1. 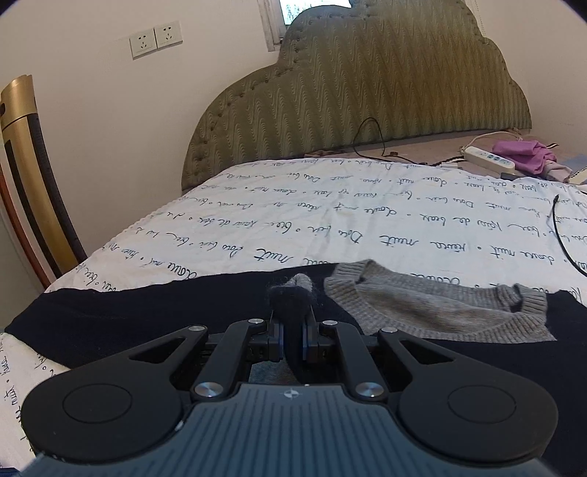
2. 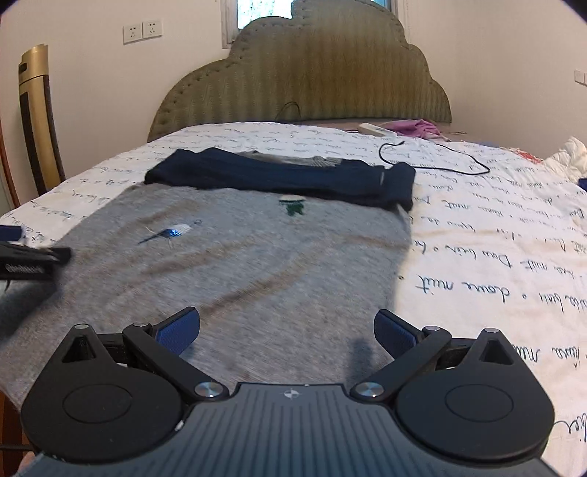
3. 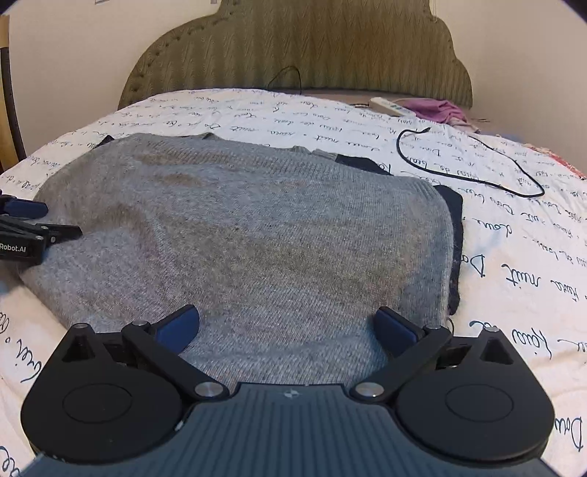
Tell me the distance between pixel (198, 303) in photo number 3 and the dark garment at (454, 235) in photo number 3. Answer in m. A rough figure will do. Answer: Around 0.17 m
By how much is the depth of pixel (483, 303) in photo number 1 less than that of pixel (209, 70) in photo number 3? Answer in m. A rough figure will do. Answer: 0.62 m
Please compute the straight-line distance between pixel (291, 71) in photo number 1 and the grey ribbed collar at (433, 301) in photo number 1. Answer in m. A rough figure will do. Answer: Around 0.81 m
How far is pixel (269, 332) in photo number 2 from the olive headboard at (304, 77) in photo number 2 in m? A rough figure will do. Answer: Around 1.30 m
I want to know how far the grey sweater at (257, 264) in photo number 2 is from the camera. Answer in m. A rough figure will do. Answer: Around 0.23 m
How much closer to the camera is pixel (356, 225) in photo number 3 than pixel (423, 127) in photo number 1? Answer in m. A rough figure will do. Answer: 0.78 m
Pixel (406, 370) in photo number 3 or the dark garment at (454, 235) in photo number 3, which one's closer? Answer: Pixel (406, 370) in photo number 3
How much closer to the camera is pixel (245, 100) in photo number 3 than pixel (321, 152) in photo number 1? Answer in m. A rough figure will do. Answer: 0.32 m
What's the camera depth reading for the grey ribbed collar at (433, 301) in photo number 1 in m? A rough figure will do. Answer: Around 0.19 m
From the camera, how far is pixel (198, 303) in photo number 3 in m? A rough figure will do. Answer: Around 0.14 m
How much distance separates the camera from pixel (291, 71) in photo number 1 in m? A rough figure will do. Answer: Around 0.74 m
